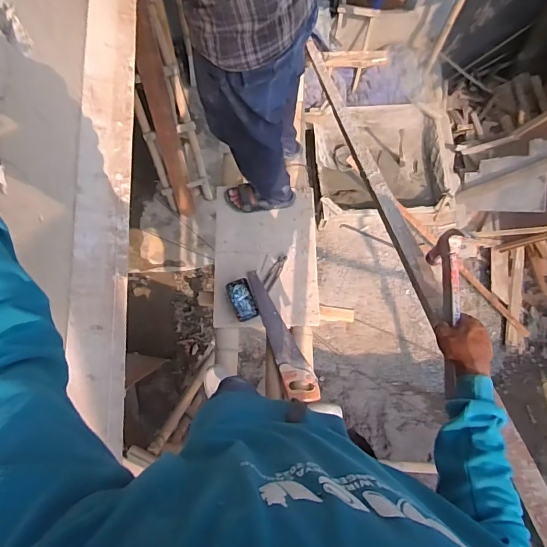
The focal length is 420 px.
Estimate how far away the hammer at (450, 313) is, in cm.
66.7
